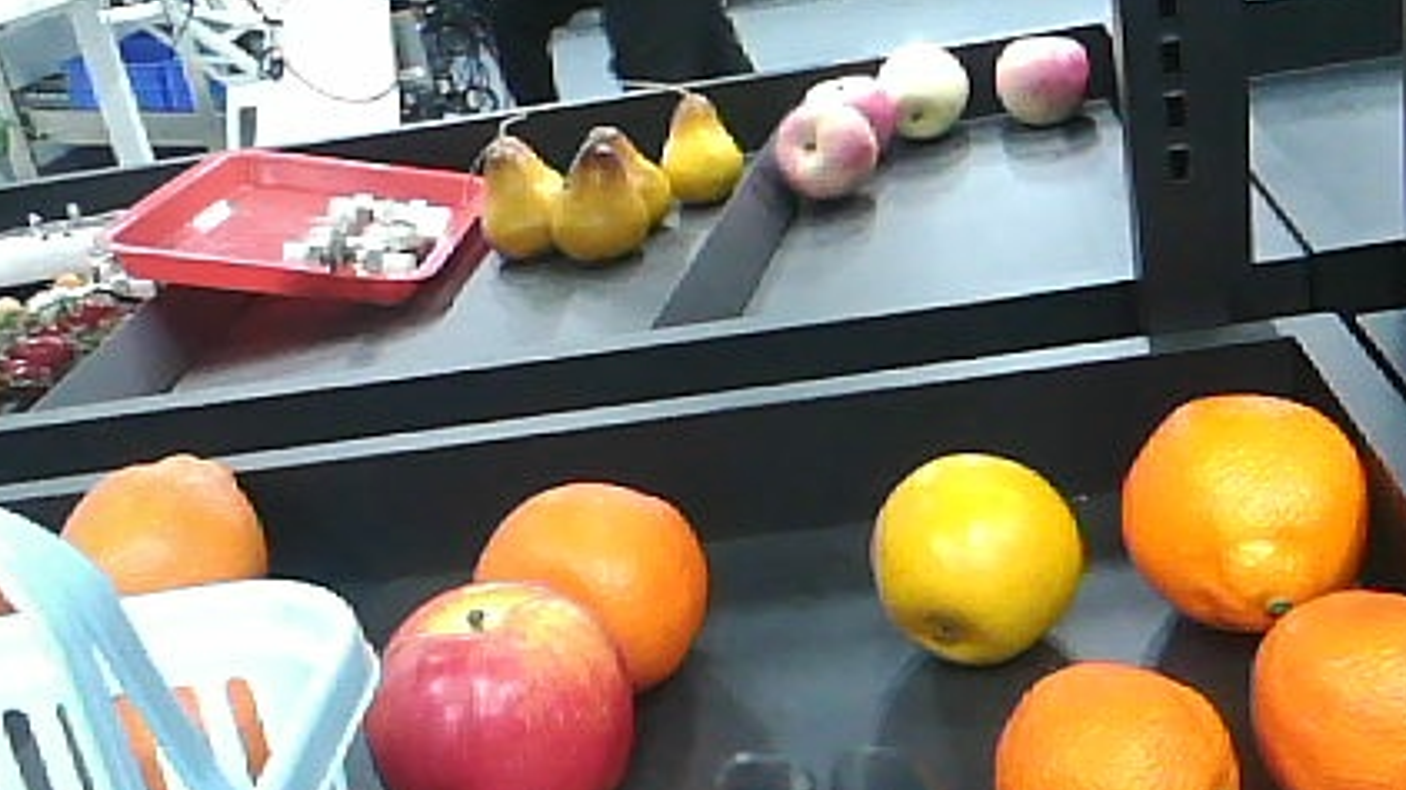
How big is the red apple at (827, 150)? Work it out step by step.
Real size ≈ 7.7 cm
Edges: (812, 104), (843, 196)
Size in the image = sqrt((843 - 812)^2 + (196 - 104)^2) = 97 px
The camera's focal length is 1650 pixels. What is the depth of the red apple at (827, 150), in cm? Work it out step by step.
Distance = focal length * real size / size in the image = 1650 * 7.7 / 97 = 131.0 cm
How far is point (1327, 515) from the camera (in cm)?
61.5
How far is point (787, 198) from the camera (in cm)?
131.8
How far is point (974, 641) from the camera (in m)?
0.643
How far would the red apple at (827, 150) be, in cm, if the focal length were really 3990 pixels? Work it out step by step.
Distance = focal length * real size / size in the image = 3990 * 7.7 / 97 = 316.7 cm
